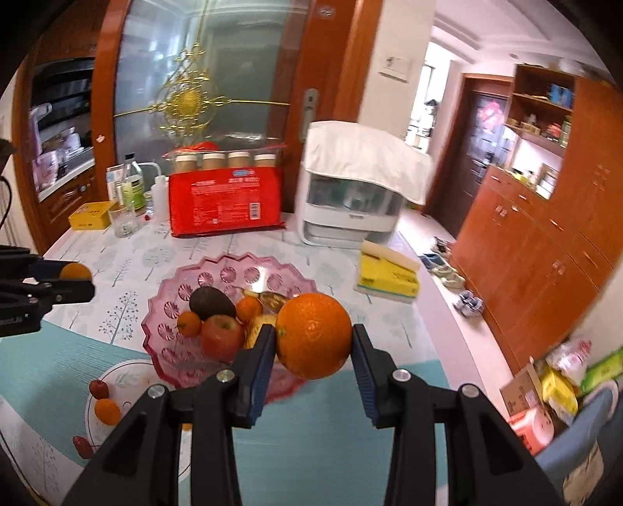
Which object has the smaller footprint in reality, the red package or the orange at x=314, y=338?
The orange
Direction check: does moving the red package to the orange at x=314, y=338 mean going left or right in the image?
Right
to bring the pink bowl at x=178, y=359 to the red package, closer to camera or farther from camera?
Farther
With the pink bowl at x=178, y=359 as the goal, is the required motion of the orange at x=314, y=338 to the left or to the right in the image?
Left
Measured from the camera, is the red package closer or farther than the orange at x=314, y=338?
Farther
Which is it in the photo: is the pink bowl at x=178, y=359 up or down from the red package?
Down
